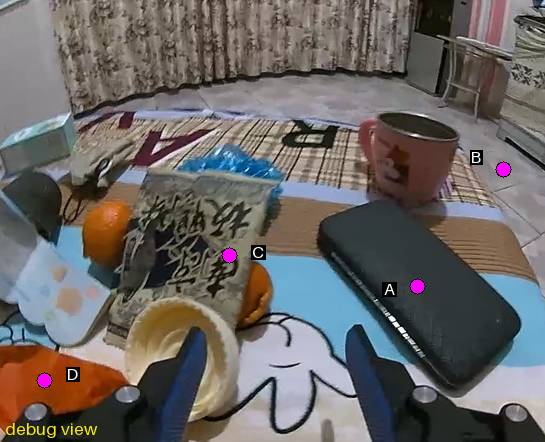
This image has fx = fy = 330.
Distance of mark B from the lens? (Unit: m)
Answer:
1.393
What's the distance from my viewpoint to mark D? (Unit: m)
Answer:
0.135
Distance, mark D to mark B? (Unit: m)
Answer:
1.871
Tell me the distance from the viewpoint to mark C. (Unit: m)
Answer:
0.175
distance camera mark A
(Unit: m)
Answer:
0.190
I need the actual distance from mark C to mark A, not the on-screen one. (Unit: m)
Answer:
0.119
